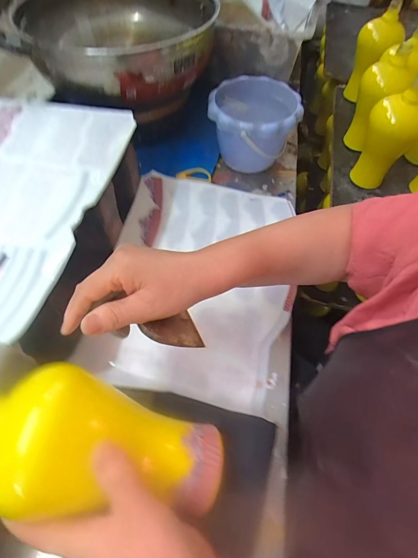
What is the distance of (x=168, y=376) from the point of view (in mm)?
388

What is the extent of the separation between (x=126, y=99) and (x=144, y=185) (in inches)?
5.25

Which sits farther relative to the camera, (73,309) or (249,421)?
(249,421)

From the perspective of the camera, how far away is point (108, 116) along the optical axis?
44.8 centimetres

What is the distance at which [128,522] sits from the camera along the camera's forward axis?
20.1 cm

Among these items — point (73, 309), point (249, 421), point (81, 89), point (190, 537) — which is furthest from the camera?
point (81, 89)

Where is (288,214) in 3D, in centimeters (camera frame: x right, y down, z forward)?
(13.9, -11.3, 55.6)

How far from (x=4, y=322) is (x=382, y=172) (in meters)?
0.729

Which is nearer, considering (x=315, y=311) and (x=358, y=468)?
(x=358, y=468)

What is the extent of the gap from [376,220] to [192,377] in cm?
27.2

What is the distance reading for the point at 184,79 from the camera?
505 millimetres

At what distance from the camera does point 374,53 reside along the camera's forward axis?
82.3cm

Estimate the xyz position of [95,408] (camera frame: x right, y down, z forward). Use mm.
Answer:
(-89, 102, 249)

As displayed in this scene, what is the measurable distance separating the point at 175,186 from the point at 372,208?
34.0cm

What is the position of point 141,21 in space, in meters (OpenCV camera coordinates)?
(-0.128, -0.488, 0.601)

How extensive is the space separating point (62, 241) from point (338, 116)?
0.810 metres

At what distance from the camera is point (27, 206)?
373mm

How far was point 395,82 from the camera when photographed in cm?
65.8

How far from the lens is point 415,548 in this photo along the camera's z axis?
7.16 inches

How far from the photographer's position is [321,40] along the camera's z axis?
5.079ft

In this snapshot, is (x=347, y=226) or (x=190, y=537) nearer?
(x=190, y=537)

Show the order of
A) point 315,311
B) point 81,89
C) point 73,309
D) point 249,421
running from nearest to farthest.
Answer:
point 73,309, point 249,421, point 81,89, point 315,311

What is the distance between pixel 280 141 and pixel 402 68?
34.6 centimetres
